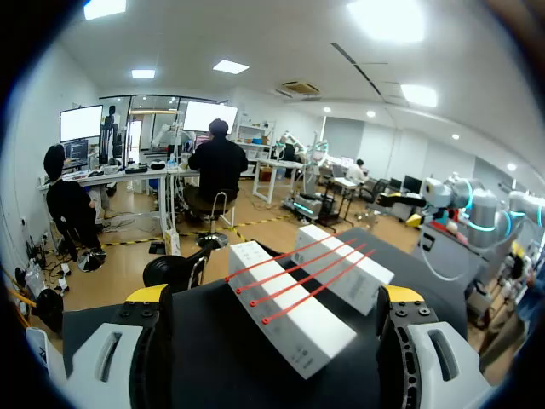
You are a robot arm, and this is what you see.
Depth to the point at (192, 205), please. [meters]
1.656 m
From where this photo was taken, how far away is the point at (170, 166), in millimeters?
1508 mm
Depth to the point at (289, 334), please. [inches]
8.6 in
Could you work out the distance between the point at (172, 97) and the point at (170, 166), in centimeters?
468.7 cm
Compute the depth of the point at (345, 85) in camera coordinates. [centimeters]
275.4 cm
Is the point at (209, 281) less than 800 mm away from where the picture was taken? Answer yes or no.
No
